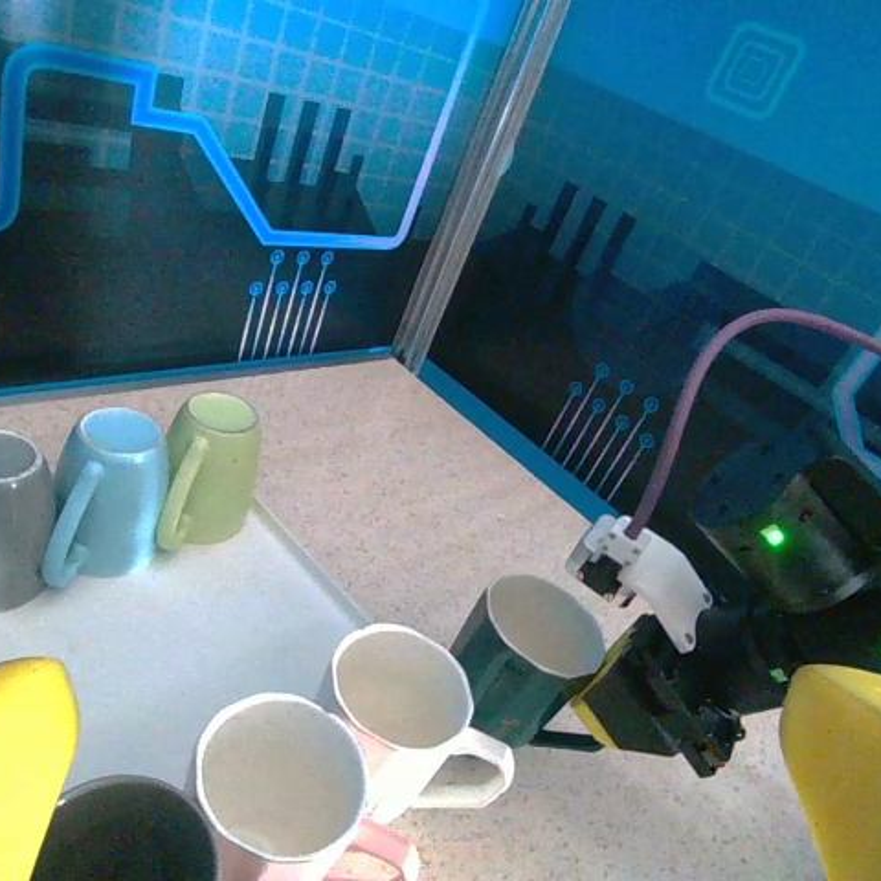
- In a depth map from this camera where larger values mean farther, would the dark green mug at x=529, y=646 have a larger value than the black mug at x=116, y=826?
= yes
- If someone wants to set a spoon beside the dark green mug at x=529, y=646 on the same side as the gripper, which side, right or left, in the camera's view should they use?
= left
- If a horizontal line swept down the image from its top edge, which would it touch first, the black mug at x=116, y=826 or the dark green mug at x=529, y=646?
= the dark green mug
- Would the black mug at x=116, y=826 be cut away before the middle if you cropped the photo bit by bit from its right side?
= no
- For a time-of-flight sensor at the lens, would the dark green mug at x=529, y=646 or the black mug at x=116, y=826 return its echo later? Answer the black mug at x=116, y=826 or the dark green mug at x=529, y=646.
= the dark green mug
